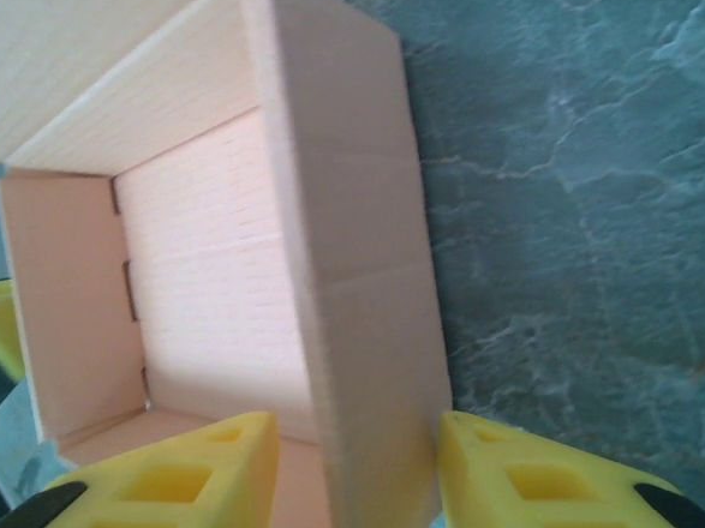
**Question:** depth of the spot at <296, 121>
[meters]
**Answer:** I'd say 0.072 meters.

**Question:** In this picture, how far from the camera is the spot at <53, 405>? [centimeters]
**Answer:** Roughly 17.3 centimeters from the viewpoint.

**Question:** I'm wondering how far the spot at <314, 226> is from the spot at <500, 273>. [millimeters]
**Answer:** I'd say 43 millimeters.

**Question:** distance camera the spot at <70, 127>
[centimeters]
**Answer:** The spot at <70, 127> sits about 13.6 centimeters away.

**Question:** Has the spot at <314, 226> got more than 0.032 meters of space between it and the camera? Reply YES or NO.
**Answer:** YES.

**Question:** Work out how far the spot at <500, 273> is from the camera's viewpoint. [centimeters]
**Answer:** That's 9.6 centimeters.

